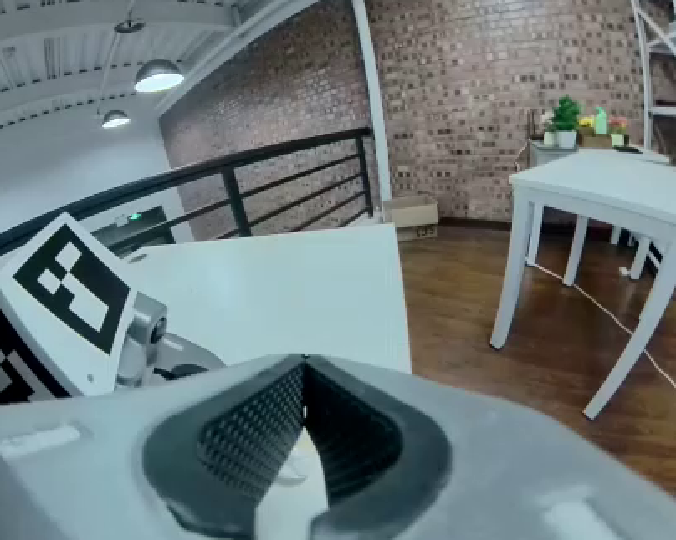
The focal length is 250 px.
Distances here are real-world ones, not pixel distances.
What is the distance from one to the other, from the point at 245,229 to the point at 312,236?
0.951m

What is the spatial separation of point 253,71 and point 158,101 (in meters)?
3.474

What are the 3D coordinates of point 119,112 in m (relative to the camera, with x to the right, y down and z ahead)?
(-3.619, -2.541, 2.792)

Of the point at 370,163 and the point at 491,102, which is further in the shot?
the point at 370,163

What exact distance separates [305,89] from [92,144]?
4676 millimetres

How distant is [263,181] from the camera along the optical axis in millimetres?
3386

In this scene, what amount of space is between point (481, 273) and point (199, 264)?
5.461ft

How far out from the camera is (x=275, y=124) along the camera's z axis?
9.033 feet

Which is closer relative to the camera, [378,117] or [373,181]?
[378,117]

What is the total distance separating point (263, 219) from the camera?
1.477m

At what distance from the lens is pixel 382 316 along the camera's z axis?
30.4 centimetres

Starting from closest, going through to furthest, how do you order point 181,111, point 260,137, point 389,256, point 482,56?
1. point 389,256
2. point 482,56
3. point 260,137
4. point 181,111

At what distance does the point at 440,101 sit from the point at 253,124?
2.403 m

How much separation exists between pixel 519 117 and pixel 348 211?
1823mm

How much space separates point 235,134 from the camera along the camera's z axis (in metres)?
3.230

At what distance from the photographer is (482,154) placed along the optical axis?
71.14 inches

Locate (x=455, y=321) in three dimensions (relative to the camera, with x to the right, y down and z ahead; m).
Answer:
(0.624, 0.282, 1.313)

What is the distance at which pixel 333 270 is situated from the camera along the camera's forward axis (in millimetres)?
417

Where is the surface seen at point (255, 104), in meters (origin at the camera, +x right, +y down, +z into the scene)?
(-1.051, -2.150, 2.746)

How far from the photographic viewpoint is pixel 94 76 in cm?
207.1

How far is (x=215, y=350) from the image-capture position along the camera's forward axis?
28.2 cm

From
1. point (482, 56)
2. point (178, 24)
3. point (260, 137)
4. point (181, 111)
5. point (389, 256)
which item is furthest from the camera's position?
point (181, 111)

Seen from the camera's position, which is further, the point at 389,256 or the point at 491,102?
the point at 491,102
